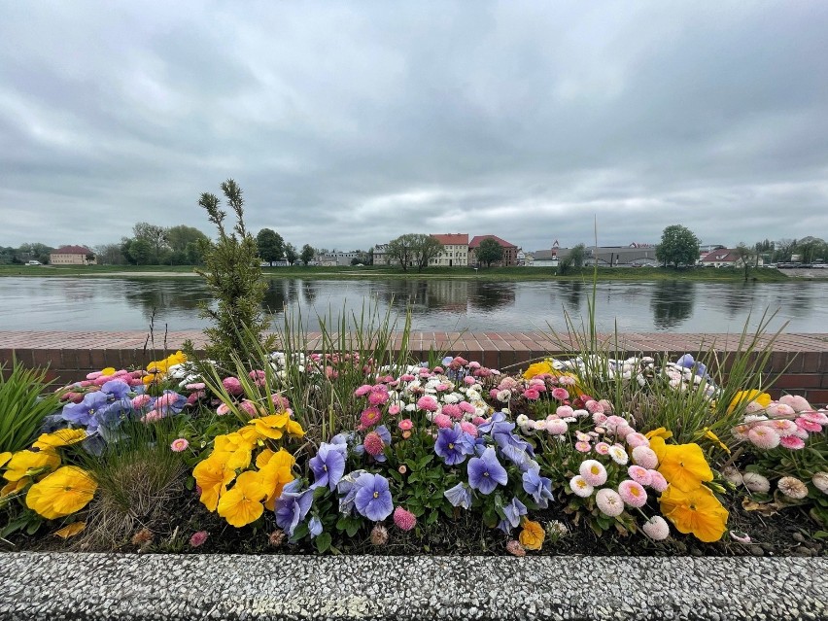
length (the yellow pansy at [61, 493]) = 7.1 centimetres
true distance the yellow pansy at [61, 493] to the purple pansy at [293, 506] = 23.1 centimetres
